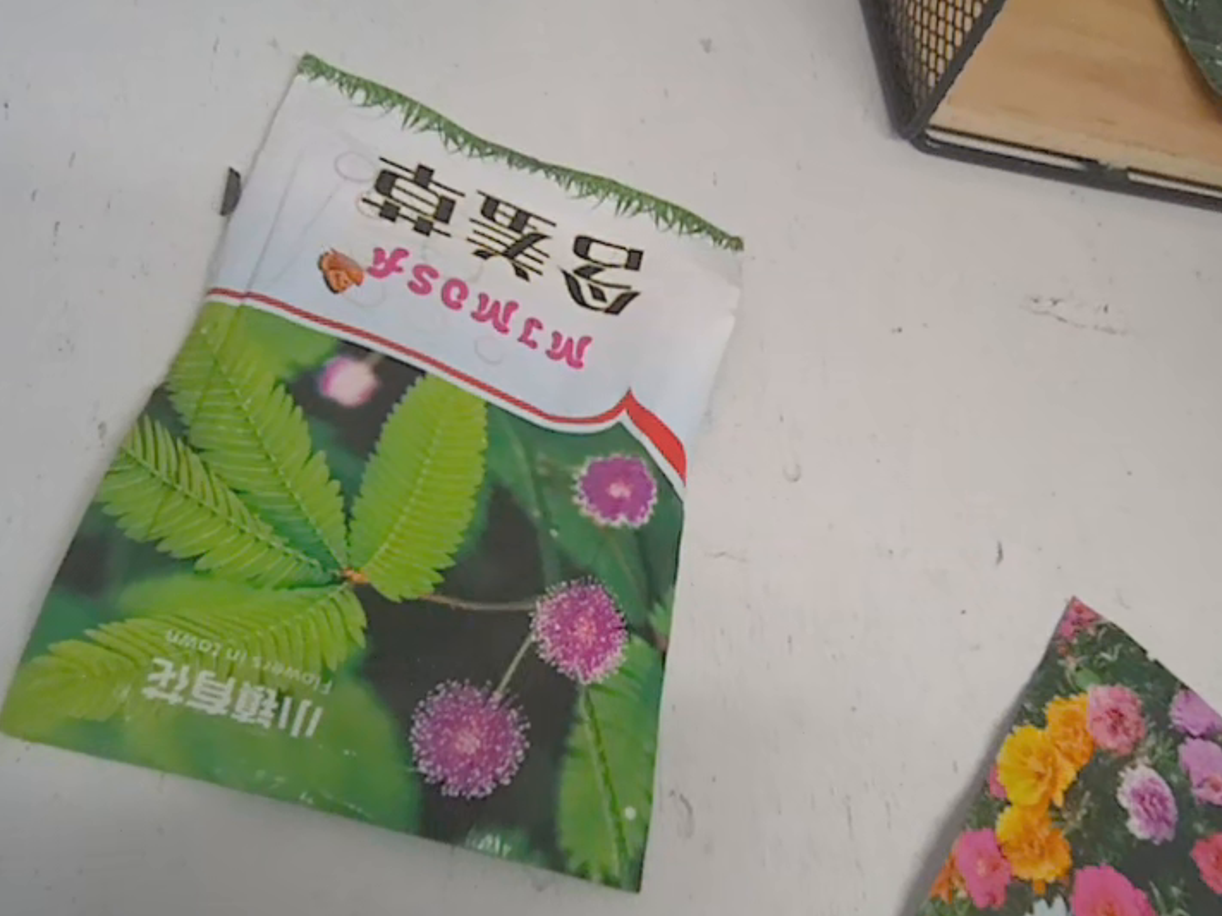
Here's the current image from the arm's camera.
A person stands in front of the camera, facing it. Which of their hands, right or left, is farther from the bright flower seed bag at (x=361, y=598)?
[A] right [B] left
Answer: B
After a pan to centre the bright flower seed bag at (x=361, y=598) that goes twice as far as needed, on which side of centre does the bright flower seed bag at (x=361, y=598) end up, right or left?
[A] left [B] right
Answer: B
